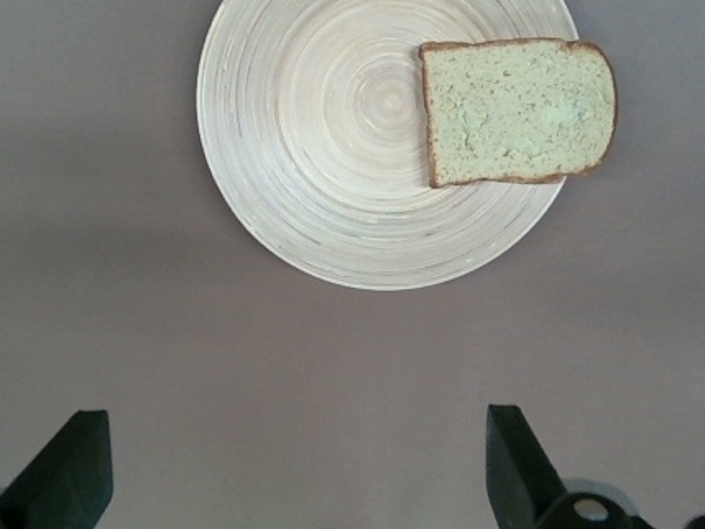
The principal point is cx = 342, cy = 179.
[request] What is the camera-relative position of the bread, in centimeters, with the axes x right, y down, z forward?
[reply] [13.7, -5.3, 48.5]
